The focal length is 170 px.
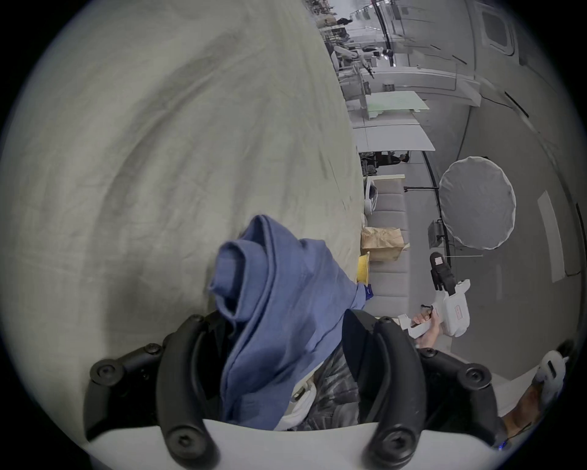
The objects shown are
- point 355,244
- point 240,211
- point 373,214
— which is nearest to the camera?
point 240,211

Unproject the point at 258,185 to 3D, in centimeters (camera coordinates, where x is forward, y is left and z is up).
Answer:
(12.5, 2.6, 3.7)

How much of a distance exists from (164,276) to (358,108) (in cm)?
484.0

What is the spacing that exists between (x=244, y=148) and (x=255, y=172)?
0.02 metres

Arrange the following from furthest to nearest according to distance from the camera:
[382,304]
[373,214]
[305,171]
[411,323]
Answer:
[373,214] → [382,304] → [411,323] → [305,171]

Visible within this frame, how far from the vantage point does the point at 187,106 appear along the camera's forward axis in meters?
0.06

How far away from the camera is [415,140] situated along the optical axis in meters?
2.30

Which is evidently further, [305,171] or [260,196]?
[305,171]

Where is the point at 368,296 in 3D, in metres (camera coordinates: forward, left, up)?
(1.012, -0.482, -0.391)

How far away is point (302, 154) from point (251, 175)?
10.7 cm

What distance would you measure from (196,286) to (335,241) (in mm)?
323

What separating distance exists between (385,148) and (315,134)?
9.914 feet

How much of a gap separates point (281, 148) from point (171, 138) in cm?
11.0

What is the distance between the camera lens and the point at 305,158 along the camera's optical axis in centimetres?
20.8

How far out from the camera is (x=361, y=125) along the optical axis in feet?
9.96

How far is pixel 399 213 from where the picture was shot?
1.16 metres

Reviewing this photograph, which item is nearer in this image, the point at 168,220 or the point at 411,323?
the point at 168,220

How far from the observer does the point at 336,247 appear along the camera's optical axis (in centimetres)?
37.8

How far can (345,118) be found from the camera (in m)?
0.65

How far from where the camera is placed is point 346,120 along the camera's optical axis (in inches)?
26.40

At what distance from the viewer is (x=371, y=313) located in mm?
1021

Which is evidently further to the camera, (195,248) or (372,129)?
(372,129)

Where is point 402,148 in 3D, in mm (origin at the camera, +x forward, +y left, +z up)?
(2317, -1832, 1473)
